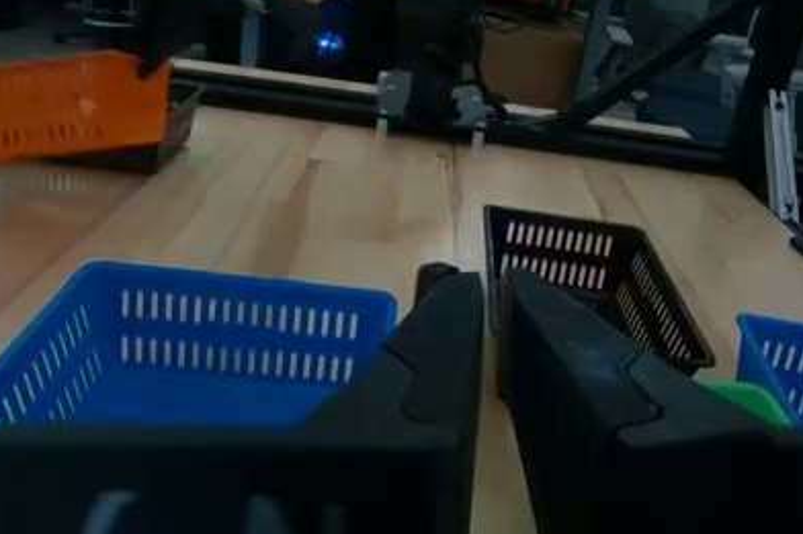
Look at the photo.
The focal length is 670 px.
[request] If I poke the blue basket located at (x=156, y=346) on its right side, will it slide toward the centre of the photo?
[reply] no
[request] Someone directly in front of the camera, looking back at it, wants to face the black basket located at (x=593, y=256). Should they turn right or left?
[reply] left
